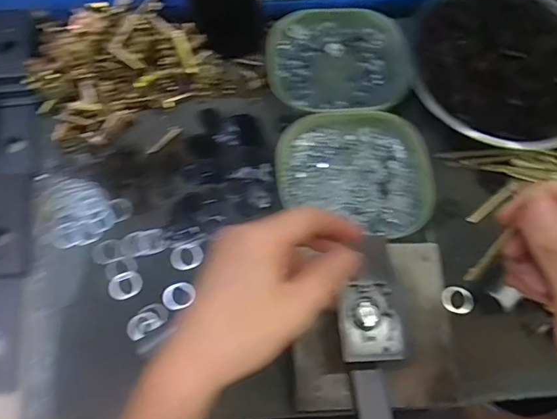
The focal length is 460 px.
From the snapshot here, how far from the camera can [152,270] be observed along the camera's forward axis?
0.453 m

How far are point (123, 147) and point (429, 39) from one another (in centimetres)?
34.5

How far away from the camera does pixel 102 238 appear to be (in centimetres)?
45.8

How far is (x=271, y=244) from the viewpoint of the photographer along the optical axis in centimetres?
29.4

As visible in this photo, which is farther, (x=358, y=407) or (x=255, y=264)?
(x=358, y=407)

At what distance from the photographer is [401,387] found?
0.416 m

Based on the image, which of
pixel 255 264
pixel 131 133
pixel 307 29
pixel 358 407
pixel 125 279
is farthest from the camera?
pixel 307 29

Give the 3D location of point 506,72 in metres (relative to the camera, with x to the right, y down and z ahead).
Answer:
(0.235, -0.142, 0.500)

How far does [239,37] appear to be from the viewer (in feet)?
1.989

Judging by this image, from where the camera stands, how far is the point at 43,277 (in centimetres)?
43.6

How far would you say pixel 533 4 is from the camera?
509mm

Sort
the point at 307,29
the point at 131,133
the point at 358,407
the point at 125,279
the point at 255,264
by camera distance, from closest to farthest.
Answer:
1. the point at 255,264
2. the point at 358,407
3. the point at 125,279
4. the point at 131,133
5. the point at 307,29

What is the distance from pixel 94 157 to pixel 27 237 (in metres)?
0.106

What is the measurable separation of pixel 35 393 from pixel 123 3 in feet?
1.322

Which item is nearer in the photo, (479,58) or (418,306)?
(418,306)

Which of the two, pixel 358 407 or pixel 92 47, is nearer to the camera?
pixel 358 407

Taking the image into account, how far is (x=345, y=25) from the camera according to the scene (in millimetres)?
560

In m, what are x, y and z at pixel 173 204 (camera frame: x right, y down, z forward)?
(-0.111, -0.005, 0.478)

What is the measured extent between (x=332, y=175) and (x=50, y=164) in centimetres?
29.9

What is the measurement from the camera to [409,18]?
0.521 meters

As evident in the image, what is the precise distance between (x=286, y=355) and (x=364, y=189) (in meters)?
0.190

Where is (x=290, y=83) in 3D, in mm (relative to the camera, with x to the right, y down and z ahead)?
(13, -142, 531)
